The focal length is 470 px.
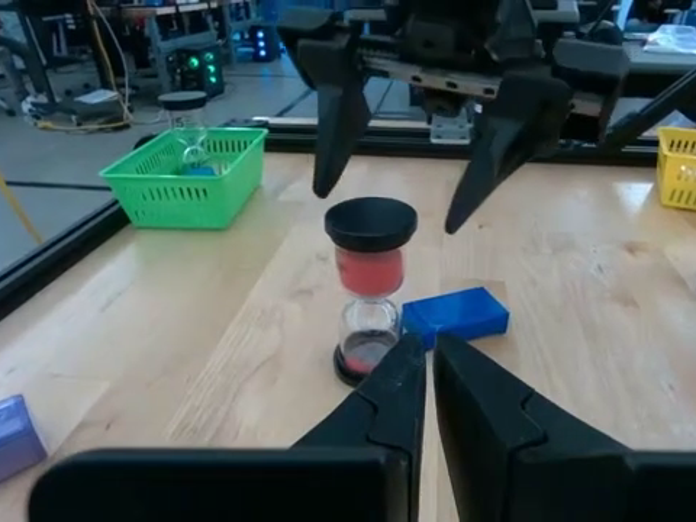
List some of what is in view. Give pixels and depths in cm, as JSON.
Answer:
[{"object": "blue block", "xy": [454, 313], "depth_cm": 29.5}, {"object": "small hourglass", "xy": [370, 295], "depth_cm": 23.7}]

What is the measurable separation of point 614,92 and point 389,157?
0.42m

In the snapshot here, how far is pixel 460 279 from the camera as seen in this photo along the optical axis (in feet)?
1.17

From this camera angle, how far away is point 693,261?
36.6 centimetres

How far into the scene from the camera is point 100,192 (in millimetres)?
2716

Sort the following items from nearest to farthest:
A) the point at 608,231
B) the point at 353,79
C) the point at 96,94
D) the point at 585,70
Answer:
the point at 585,70, the point at 353,79, the point at 608,231, the point at 96,94

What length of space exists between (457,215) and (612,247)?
24.5 centimetres

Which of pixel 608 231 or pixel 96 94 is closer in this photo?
pixel 608 231

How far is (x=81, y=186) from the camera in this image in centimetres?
279.2

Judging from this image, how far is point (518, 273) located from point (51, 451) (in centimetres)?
31.8

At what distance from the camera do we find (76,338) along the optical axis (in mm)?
318

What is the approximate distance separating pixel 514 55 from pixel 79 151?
372.4 centimetres

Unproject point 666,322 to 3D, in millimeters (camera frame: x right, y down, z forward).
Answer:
(216, 42, 301)

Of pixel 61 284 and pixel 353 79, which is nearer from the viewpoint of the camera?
pixel 353 79

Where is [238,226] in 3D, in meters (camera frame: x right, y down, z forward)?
(-0.102, -0.032, 0.449)

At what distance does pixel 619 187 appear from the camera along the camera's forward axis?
0.50m

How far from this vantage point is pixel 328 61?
247mm

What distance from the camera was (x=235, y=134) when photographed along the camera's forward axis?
20.61 inches
